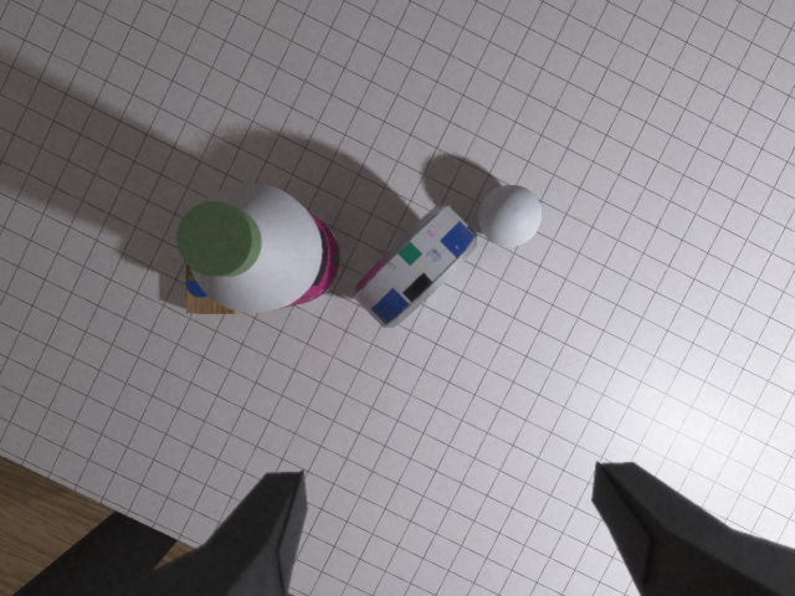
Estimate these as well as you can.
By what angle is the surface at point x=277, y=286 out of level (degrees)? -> 57°
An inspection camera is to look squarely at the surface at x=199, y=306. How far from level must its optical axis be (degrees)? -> 90°
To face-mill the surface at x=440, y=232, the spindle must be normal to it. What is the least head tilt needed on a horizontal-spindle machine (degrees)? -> 59°
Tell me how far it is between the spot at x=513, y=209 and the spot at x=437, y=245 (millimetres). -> 72 mm
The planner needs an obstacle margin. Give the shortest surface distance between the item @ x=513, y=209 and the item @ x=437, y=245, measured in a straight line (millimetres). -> 13 mm
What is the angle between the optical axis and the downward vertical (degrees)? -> 2°
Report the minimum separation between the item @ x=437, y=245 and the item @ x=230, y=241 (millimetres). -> 18 mm
